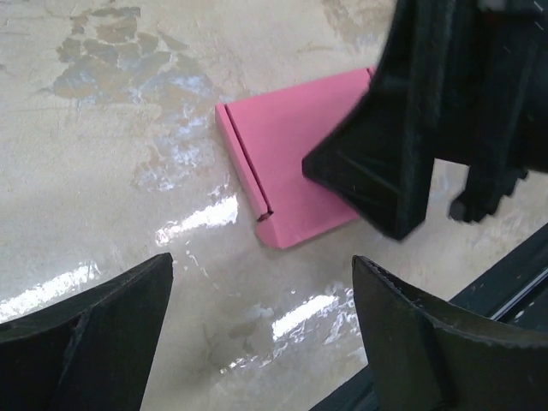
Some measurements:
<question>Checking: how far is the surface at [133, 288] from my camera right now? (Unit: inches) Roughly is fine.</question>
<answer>Roughly 4 inches.</answer>
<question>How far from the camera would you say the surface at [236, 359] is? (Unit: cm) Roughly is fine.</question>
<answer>Around 21 centimetres.</answer>
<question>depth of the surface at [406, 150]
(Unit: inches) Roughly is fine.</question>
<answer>About 5 inches.</answer>
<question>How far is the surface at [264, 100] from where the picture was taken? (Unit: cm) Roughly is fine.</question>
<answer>Roughly 23 centimetres.</answer>
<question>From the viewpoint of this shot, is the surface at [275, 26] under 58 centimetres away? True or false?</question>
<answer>True.</answer>
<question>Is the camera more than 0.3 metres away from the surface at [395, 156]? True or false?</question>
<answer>False.</answer>
